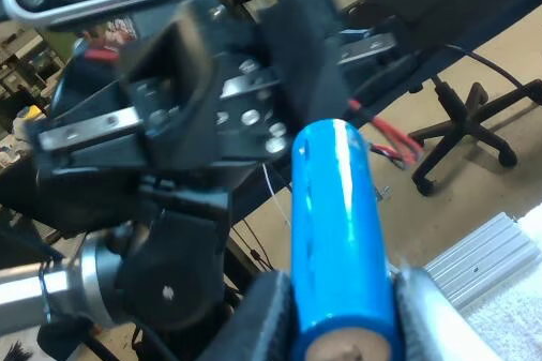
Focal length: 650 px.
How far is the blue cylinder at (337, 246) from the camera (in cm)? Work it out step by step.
Physical size ≈ 1.4 cm
Edge pixels: (292, 248), (384, 245)
Size in pixels = √((384 − 292)² + (248 − 245)²) = 92 px
Distance = focal length × physical size ÷ size in pixels = 650 × 1.4 ÷ 92 = 9.9 cm
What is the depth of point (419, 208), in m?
2.396
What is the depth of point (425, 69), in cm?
110.3
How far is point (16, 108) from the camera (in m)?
5.285
